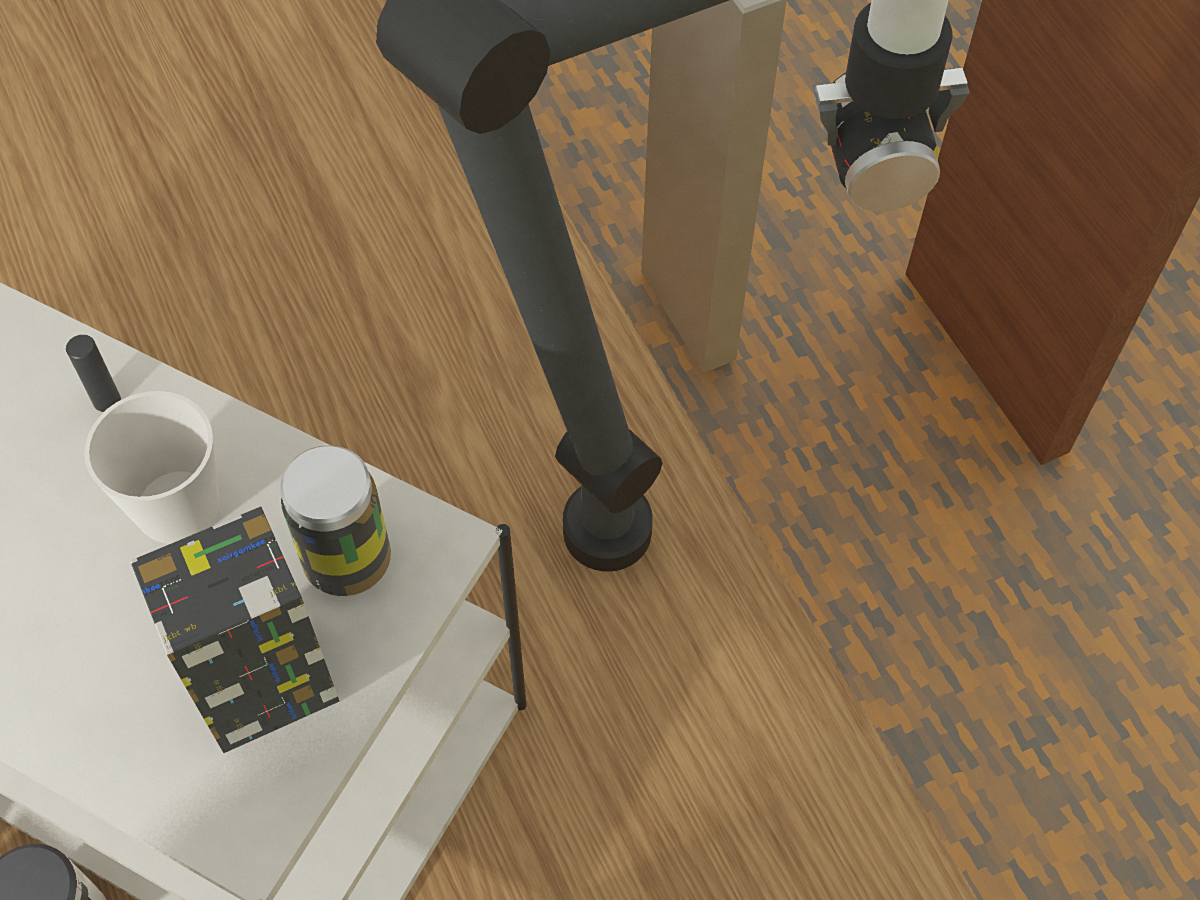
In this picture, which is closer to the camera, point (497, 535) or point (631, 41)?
point (497, 535)

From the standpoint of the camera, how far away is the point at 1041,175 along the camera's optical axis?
7.315ft

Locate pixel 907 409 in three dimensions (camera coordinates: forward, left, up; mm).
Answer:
(2609, -491, 65)

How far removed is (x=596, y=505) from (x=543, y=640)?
0.452 feet

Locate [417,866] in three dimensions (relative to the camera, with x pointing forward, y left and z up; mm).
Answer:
(1354, 151, -345)

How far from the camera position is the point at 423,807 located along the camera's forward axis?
1.379m

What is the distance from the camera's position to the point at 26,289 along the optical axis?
1660 mm

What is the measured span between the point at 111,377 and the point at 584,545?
1.555 feet

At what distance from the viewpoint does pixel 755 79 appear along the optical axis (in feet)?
6.773

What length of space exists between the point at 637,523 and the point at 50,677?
0.572m

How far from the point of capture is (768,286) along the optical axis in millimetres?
2728

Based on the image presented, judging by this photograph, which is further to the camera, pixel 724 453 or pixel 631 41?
pixel 631 41

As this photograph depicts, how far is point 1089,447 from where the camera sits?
2576mm

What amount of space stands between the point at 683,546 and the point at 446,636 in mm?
313

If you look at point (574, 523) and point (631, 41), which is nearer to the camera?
point (574, 523)

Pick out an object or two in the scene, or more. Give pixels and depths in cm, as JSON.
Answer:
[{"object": "cup", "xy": [156, 463], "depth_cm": 115.2}, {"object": "cylinder", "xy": [92, 372], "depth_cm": 114.9}]

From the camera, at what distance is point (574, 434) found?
1303mm

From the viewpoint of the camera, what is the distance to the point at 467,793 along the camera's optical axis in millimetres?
1399
